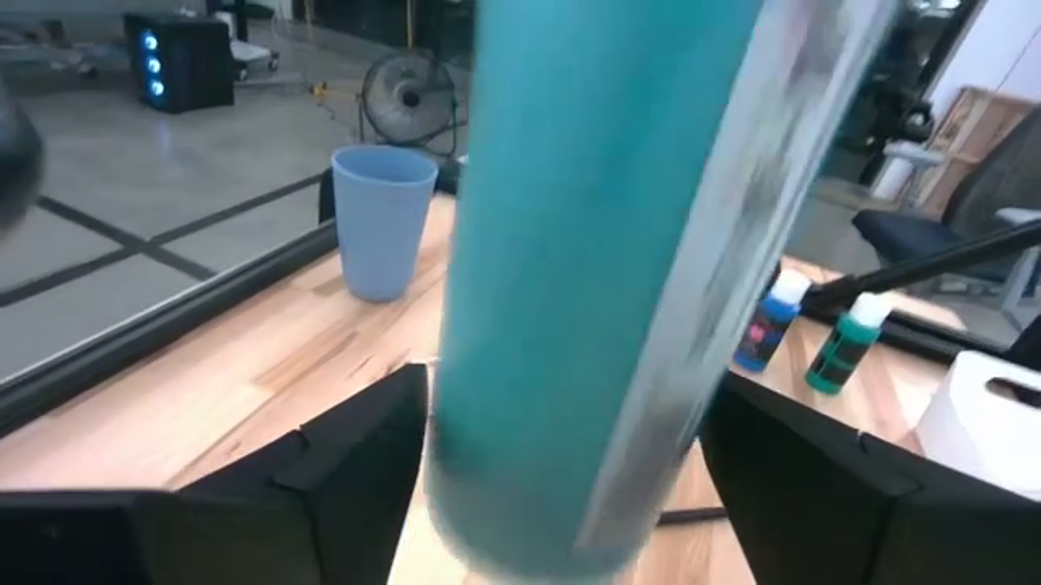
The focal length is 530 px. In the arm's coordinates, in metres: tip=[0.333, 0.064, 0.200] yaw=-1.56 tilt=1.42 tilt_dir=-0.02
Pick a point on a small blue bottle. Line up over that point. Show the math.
Small blue bottle: at (778, 307)
Going straight down, the gripper lands: below the picture
Error right in the picture ~ 0.247 m
Error up in the picture ~ 0.325 m
Picture right, in the arm's axes = (cos(yaw), sin(yaw)) = (cos(-1.56), sin(-1.56)) = (0.011, -1.000)
Picture up, in the arm's axes = (-sin(yaw), cos(yaw)) = (1.000, 0.011)
Move = error right * picture right + error up * picture up = 0.247 * (0.011, -1.000) + 0.325 * (1.000, 0.011) = (0.328, -0.243) m
Target = tip + move = (0.333, 0.064) + (0.328, -0.243) = (0.661, -0.179) m
Length of the move = sqrt(0.328**2 + (-0.243)**2) = 0.408 m
Lined up before the move (within 0.02 m)? 0.408 >= 0.02, so no
